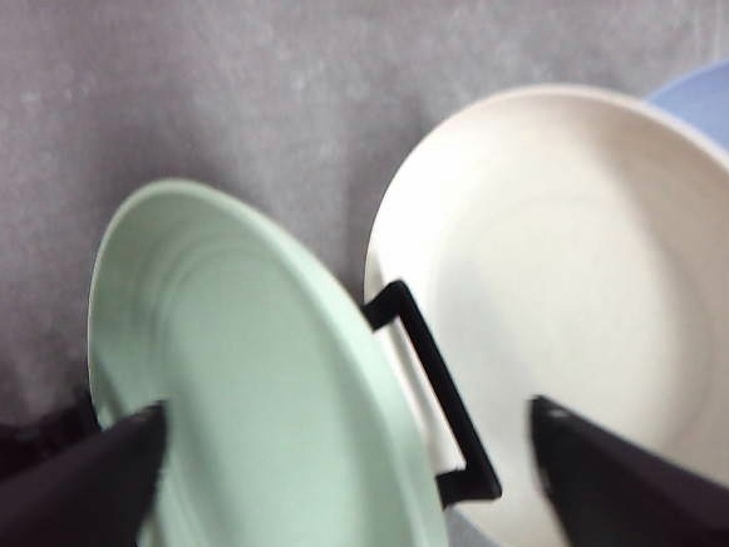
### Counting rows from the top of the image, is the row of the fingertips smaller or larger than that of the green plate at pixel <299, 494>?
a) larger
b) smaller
b

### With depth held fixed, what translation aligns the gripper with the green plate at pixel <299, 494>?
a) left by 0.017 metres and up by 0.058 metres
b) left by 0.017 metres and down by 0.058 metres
b

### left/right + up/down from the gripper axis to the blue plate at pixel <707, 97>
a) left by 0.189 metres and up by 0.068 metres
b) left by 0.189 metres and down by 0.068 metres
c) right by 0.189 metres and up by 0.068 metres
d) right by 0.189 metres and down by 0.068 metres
c

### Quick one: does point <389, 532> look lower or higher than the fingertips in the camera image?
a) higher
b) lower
b

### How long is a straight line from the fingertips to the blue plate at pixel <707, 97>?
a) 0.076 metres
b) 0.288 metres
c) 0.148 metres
b

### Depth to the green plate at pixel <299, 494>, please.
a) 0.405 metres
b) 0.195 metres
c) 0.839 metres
b

